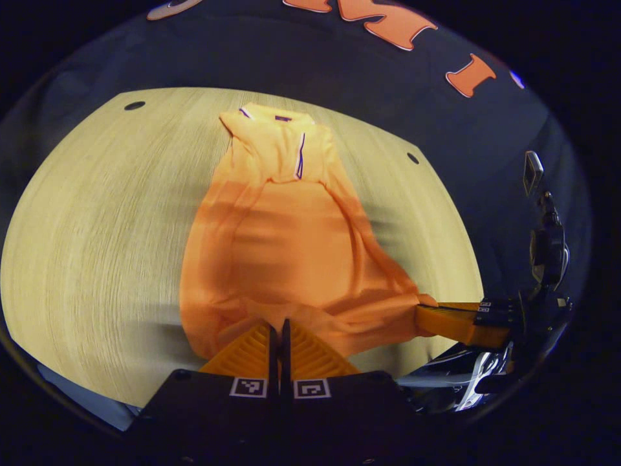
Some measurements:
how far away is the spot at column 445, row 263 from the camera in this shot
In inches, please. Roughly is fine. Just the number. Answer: 13
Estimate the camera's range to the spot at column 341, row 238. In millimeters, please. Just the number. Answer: 275
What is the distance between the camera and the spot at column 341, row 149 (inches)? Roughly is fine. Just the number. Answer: 15
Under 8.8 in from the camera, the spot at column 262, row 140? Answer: No
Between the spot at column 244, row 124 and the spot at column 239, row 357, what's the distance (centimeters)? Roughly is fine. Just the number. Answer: 39
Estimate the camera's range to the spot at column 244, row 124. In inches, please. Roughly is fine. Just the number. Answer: 13
